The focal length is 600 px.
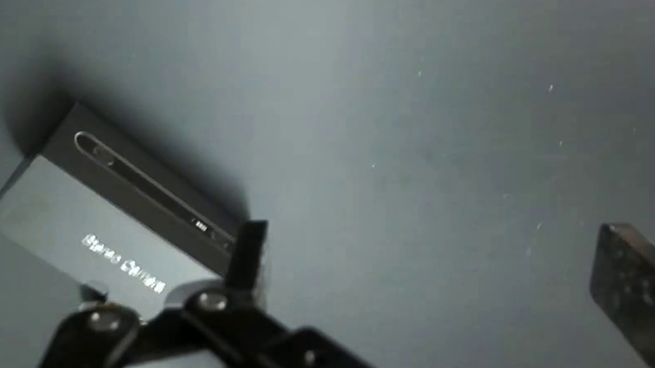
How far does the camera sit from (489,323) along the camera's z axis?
689 mm

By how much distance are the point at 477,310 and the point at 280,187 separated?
275 mm

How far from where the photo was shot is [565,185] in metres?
0.60

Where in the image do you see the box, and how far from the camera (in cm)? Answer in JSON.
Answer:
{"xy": [96, 227], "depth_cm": 45.1}

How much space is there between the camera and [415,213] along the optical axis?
600 mm

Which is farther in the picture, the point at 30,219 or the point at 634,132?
the point at 634,132

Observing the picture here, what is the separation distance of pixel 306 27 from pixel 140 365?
0.42m

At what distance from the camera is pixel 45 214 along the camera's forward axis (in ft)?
1.45

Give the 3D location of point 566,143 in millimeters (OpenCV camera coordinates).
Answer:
(227, -39, 577)

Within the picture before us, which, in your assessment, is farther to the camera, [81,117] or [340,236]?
[340,236]

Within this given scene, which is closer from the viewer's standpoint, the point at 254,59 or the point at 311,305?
the point at 254,59

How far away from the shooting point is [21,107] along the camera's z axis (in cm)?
50.4

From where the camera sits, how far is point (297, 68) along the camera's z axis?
511 mm

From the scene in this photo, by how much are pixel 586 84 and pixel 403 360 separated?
1.198ft

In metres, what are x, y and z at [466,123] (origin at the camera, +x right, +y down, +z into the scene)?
(0.127, -0.056, 0.554)

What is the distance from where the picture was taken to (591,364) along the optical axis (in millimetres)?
744

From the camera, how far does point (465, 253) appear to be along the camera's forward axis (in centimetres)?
63.3

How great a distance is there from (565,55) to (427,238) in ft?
0.71
